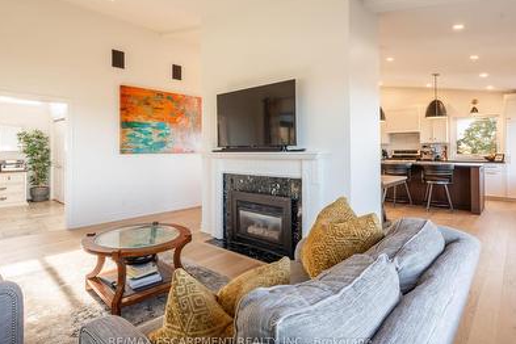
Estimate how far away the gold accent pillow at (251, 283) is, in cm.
105.3
